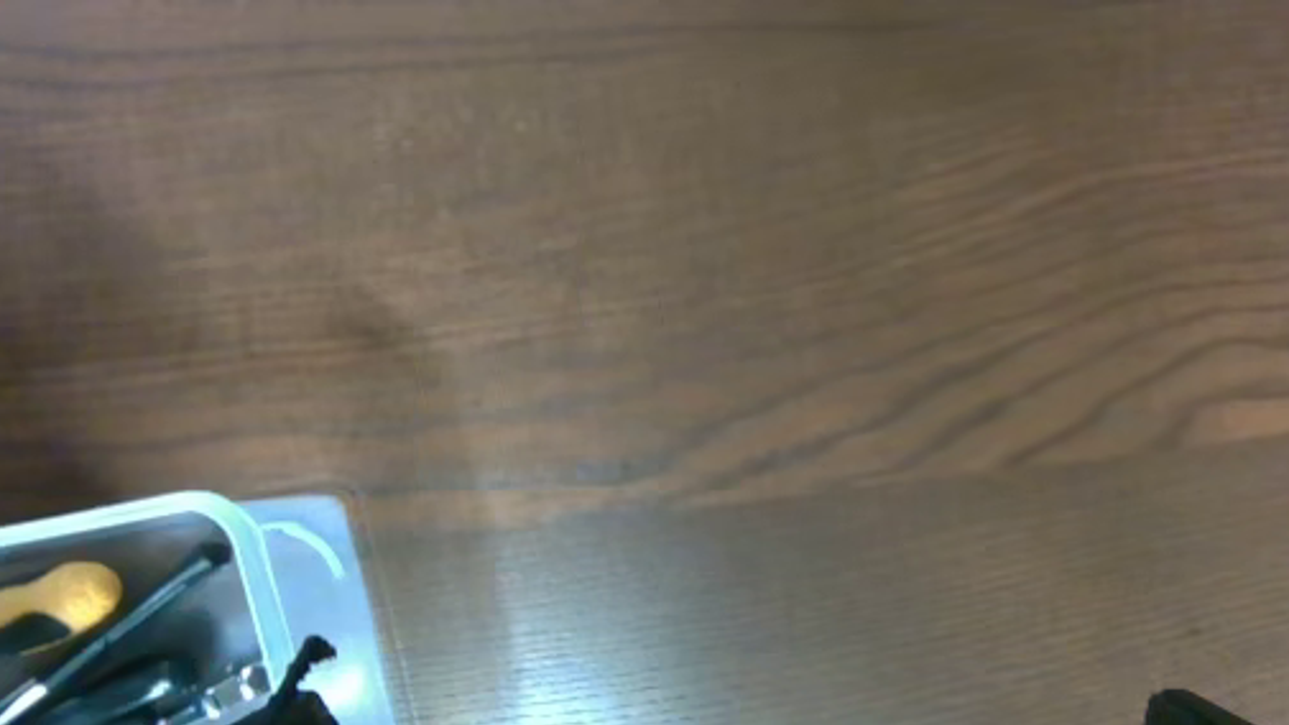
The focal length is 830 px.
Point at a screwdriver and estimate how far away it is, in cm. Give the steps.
Position in the image: (39, 611)
Opposite edges: (7, 584), (32, 651)
Size in the image = √((32 − 7)² + (651 − 584)²) = 72 px
True size ≈ 2.7 cm
Depth = focal length × true size / size in the image = 830 × 2.7 / 72 = 31.1 cm
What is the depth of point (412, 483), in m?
0.350
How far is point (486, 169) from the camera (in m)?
0.344
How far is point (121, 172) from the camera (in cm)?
33.8
